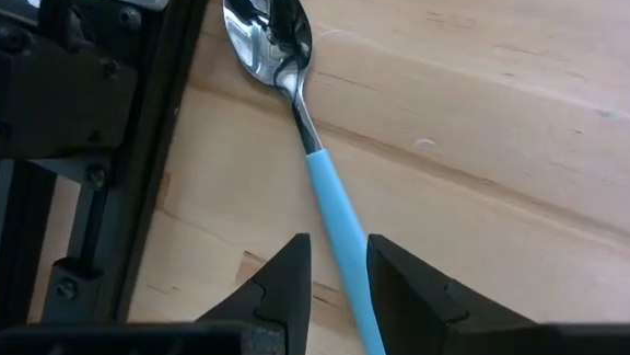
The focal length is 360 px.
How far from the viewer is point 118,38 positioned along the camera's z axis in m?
0.118

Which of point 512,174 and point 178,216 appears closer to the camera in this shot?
point 512,174

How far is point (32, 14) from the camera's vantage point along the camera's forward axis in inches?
3.81

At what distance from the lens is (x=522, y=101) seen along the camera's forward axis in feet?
0.375

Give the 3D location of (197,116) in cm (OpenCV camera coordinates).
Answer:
(-4.7, -2.4, 14.1)

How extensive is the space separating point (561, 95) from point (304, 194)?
8.9 centimetres

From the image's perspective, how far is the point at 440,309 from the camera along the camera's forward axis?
0.062 m

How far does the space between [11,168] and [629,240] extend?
22.2 cm

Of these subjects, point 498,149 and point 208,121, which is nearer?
point 498,149

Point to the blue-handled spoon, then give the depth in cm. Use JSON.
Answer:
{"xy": [330, 199], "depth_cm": 12.6}

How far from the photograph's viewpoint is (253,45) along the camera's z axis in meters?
0.129

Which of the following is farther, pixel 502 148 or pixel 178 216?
pixel 178 216

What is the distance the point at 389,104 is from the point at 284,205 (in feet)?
0.174

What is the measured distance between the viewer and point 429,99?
121 mm

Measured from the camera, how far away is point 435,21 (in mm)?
118

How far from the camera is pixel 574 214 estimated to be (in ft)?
0.373

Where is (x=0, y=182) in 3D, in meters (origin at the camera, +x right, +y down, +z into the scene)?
(-0.127, 0.002, 0.139)

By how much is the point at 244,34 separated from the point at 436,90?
0.071 m
